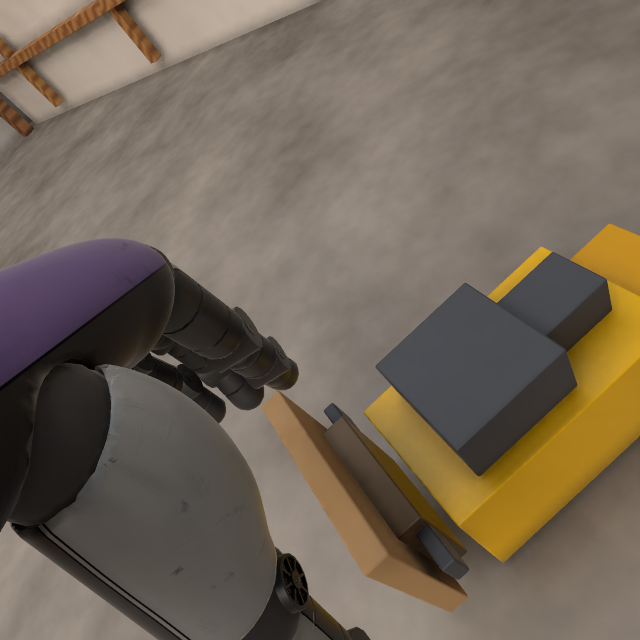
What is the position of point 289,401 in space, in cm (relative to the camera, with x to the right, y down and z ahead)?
(-2.5, 6.6, 41.3)

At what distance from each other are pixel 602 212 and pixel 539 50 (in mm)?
382

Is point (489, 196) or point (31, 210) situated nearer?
point (489, 196)

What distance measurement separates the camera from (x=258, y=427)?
68.5 cm

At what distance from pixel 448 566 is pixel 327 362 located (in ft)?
1.22

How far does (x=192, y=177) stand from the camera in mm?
1227

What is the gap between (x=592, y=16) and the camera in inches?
31.41

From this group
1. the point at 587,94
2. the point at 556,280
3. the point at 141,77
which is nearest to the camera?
the point at 556,280

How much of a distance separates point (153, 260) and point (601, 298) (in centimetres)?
32.6

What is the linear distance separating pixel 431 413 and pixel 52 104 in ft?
8.35

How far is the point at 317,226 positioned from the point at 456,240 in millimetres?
264

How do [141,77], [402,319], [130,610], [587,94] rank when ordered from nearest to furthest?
1. [130,610]
2. [402,319]
3. [587,94]
4. [141,77]

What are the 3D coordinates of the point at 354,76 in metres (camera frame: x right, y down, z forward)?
(0.074, -0.523, 1.089)

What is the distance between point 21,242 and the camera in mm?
1614

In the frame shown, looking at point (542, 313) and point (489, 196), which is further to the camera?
point (489, 196)

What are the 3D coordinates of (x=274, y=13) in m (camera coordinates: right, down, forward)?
(-0.136, -0.917, 1.518)

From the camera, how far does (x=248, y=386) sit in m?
0.34

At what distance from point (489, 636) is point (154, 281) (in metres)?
0.42

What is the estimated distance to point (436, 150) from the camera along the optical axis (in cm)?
81.3

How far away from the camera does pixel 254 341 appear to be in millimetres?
276

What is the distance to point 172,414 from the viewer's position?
0.425 feet

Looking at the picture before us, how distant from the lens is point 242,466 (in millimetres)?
144
